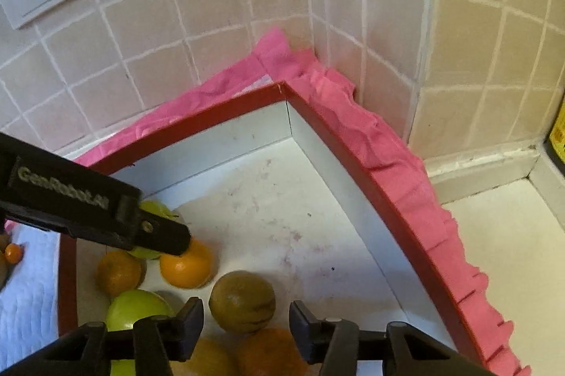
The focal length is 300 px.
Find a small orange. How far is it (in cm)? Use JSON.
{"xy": [189, 271], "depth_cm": 19.8}
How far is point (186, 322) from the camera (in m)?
0.10
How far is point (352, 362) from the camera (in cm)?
6.7
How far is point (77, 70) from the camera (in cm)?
25.3
